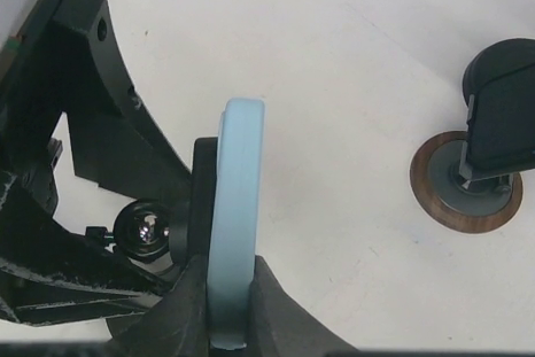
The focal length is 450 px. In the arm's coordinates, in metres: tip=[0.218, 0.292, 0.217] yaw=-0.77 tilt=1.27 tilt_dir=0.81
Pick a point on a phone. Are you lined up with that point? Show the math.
Phone: pixel (240, 185)
Going straight down, the gripper lands at: (229, 265)
Offset right in the image ~ 0.004 m
Offset up in the image ~ 0.013 m
Image right, in the arm's axes = (cos(yaw), sin(yaw)) = (cos(-0.77), sin(-0.77)) = (0.718, -0.696)
Image up, in the arm's axes = (-sin(yaw), cos(yaw)) = (0.696, 0.718)
Move = offset right * image right + offset up * image up = 0.004 * (0.718, -0.696) + 0.013 * (0.696, 0.718) = (0.012, 0.007) m
Target = tip + move = (0.218, 0.292) + (0.012, 0.007) = (0.230, 0.299) m
Length of the move = sqrt(0.012**2 + 0.007**2) = 0.014 m
Lined up (within 0.02 m)? 0.014 < 0.02, so yes
